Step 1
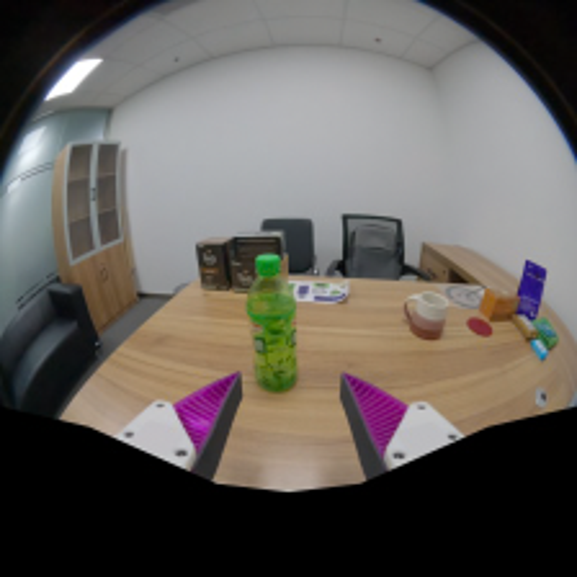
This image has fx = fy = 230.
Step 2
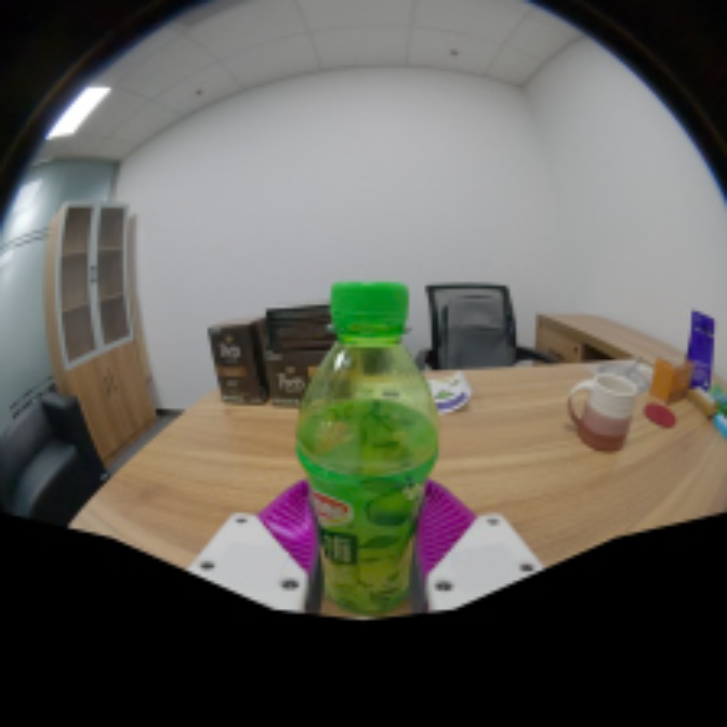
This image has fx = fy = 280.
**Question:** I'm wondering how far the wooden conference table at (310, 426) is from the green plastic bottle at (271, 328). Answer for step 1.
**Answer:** Close to 0.145 metres.

